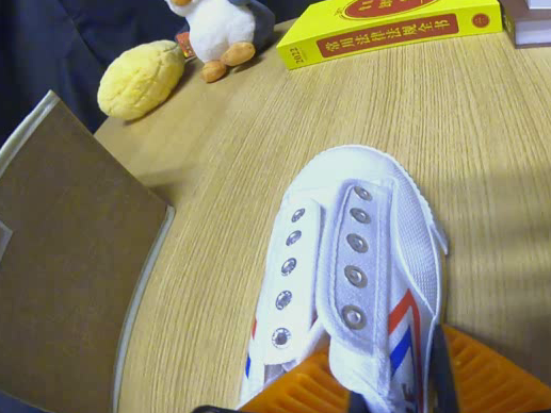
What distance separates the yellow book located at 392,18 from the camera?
31.3 centimetres
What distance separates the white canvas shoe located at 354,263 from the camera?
12.9 centimetres
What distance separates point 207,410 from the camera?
8.1 centimetres
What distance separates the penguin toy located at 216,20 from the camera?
45.1 centimetres
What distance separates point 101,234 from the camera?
25.1 centimetres
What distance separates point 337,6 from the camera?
41.7 centimetres
